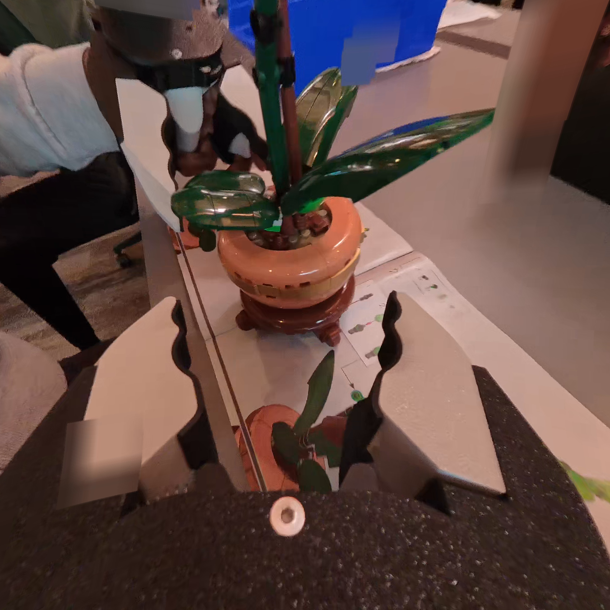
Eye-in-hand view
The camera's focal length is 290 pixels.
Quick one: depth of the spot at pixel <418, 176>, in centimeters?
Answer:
30.0
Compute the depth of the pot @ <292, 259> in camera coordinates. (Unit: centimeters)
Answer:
14.2
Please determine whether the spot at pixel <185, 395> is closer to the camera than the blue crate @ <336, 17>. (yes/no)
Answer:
yes
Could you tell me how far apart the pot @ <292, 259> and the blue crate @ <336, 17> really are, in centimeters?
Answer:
44.5
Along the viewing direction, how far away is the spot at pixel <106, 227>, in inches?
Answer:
12.8
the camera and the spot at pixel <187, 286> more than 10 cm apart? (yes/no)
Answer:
yes
